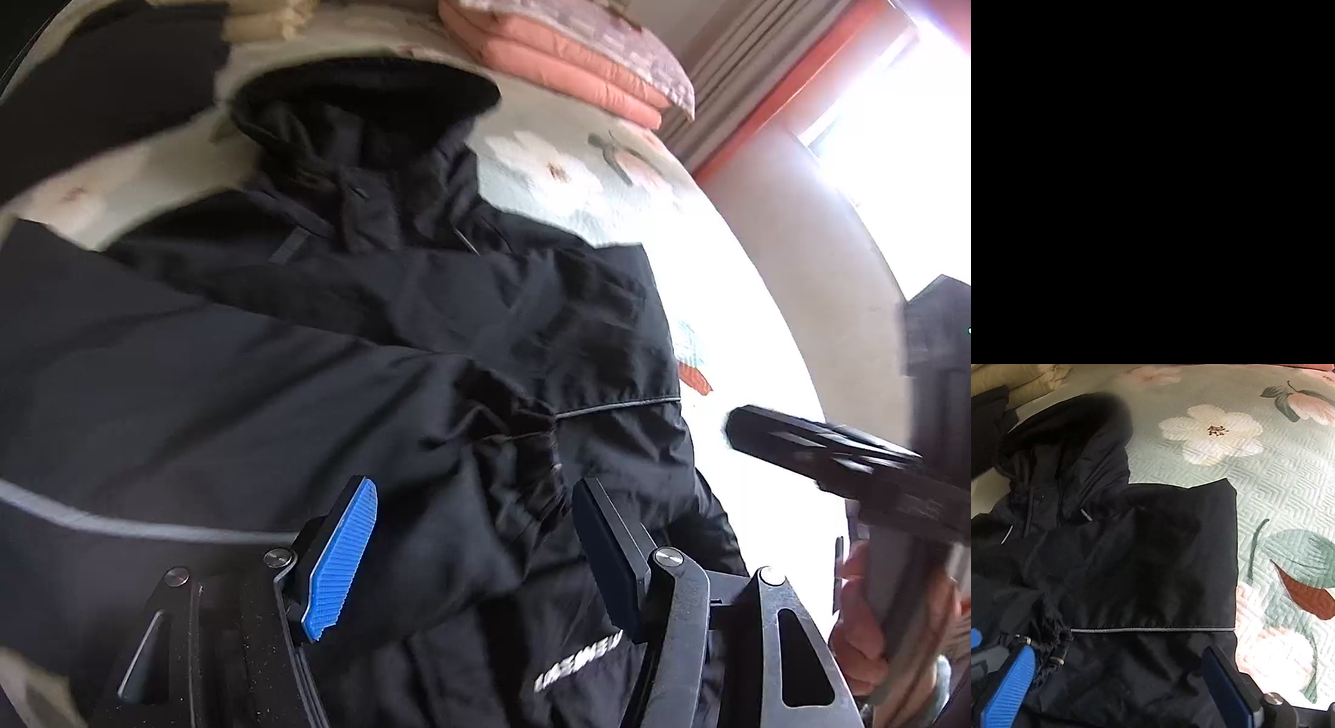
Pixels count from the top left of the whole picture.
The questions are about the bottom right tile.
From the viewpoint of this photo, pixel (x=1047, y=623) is 23.2cm away.
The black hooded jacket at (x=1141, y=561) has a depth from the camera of 25.8cm.
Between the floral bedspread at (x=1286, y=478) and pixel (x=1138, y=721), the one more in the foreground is pixel (x=1138, y=721).
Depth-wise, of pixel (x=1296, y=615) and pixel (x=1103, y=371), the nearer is pixel (x=1296, y=615).
